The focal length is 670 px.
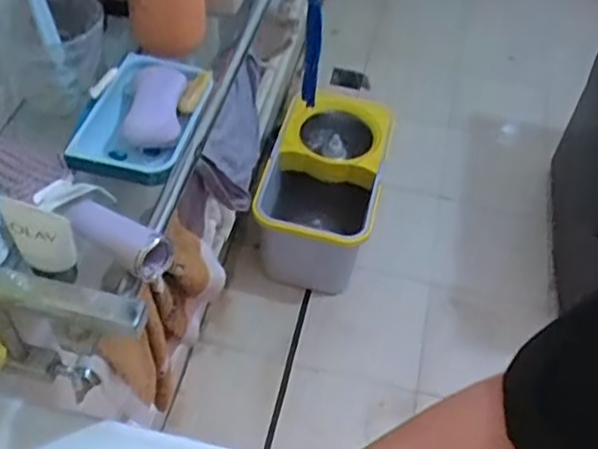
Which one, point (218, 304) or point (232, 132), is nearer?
point (232, 132)

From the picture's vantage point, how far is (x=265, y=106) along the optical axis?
1759 mm

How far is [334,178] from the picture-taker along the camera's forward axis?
1606 millimetres

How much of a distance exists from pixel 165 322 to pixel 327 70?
1697 mm

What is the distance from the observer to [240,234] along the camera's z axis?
1.637 metres

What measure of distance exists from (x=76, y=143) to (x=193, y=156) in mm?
91

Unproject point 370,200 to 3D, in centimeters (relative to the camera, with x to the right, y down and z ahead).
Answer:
(16.8, -5.7, 156.4)

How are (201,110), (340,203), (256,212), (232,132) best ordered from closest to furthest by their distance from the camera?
(201,110)
(232,132)
(256,212)
(340,203)

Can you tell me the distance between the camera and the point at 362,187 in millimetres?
1589

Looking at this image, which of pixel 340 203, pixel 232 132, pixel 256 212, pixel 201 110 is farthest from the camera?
pixel 340 203

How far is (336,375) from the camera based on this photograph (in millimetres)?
1536

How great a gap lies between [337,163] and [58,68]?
1.061 metres

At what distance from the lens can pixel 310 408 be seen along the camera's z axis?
1525 mm

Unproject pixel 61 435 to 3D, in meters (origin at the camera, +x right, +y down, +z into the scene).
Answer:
(-0.206, 0.182, 0.584)

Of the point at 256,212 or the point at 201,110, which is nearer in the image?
the point at 201,110

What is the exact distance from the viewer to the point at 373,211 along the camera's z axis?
58.07 inches

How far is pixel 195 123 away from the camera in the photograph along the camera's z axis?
536 millimetres

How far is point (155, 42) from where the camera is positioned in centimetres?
61.3

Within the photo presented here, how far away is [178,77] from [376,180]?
998 mm

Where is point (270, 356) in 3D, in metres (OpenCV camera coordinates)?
(-0.066, 0.305, 1.550)

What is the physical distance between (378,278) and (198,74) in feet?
3.493

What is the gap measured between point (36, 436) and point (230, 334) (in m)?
0.965

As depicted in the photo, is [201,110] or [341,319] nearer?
[201,110]
